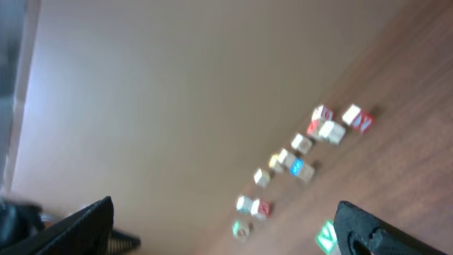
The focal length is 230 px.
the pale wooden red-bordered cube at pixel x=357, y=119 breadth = 1.2 inches
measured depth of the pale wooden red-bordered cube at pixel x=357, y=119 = 14.7 inches
